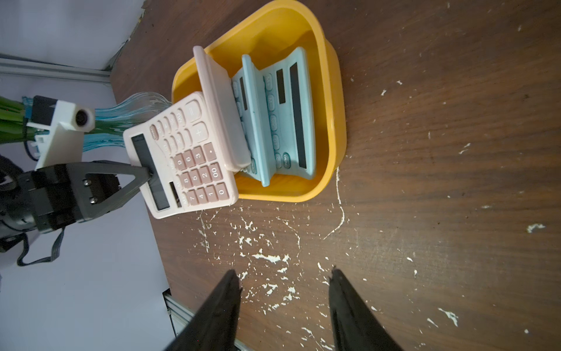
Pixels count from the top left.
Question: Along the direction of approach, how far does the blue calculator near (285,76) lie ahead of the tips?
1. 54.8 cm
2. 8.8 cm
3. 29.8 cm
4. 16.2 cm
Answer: 4

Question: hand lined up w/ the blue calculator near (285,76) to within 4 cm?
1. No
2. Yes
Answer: 1

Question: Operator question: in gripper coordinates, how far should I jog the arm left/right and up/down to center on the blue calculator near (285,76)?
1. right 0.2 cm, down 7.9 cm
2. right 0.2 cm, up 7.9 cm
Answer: 2

